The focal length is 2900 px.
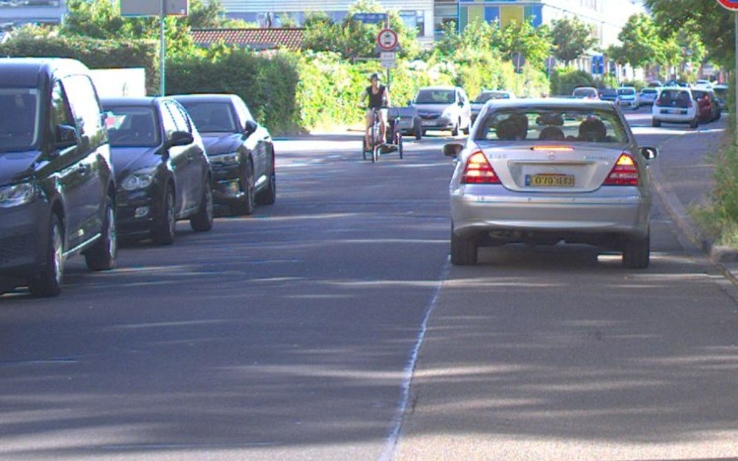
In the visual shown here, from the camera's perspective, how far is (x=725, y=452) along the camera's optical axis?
12512mm

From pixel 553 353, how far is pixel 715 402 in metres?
2.45

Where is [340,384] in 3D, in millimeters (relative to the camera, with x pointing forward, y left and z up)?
(15109, 148, -792)

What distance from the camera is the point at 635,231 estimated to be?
23.2 metres

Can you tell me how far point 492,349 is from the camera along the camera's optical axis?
55.9 feet

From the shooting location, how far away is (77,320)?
1964 centimetres

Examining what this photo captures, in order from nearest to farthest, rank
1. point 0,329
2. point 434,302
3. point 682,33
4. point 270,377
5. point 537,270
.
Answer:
1. point 270,377
2. point 0,329
3. point 434,302
4. point 537,270
5. point 682,33

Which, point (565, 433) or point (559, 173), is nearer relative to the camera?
point (565, 433)

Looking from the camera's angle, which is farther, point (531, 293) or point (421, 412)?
point (531, 293)

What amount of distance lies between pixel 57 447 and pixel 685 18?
44.1 metres

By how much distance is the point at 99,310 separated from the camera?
2035cm

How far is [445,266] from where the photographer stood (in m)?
24.7

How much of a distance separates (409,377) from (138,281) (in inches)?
307

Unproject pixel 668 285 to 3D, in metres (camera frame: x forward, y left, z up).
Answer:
(22.61, -2.33, -0.43)

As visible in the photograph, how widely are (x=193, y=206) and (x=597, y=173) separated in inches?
251

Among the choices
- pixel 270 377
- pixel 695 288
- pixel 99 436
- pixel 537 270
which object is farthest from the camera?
pixel 537 270

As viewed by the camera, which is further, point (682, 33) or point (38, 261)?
point (682, 33)

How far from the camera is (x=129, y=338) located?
59.2 feet

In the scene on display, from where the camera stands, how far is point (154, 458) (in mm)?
12018

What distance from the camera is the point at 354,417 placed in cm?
1373

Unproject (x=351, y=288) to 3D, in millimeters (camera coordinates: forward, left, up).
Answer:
(21697, 131, -429)

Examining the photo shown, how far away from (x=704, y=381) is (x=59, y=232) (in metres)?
7.19

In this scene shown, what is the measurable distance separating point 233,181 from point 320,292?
9969 mm
